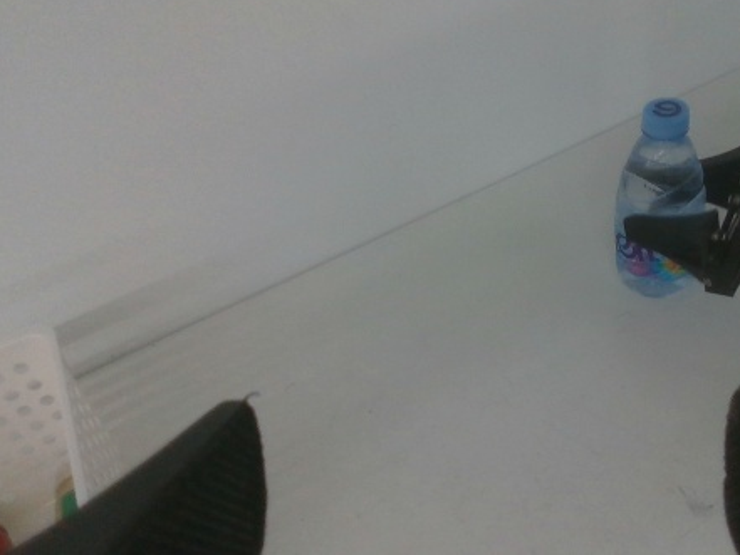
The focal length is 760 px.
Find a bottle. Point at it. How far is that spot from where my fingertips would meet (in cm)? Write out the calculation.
Where the fingertips would meet: at (501, 439), depth ≈ 11.9 cm
Bottle: at (661, 183), depth ≈ 52.7 cm
Ahead = object depth - fingertip depth = 52.7 - 11.9 = 40.8 cm
Right of the fingertips ≈ 12.4 cm
Down from the fingertips ≈ -8.0 cm
Total distance = √(ahead² + right² + down²) = √(40.8² + 12.4² + (-8.0)²) = 43.4 cm
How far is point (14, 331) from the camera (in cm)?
58.9
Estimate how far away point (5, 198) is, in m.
0.53
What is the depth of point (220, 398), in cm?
60.6
